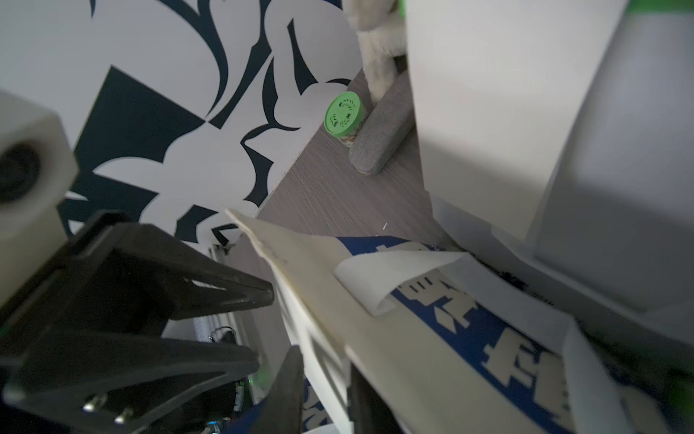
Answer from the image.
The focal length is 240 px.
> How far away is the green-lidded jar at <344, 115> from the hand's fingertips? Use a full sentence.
The green-lidded jar at <344, 115> sits 13.6 inches from the gripper's fingertips.
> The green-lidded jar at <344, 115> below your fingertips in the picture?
No.
